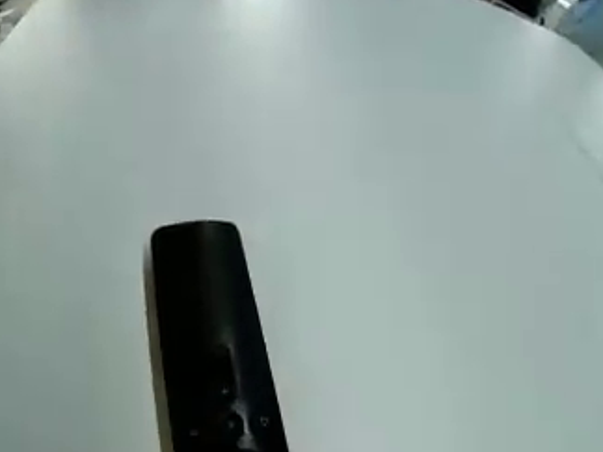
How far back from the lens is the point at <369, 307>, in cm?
16.4
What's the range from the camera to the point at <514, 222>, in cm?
22.2
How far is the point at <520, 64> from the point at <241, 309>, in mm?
513
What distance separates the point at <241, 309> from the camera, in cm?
13.2
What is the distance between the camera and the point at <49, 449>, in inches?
4.0
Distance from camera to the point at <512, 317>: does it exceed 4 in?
yes
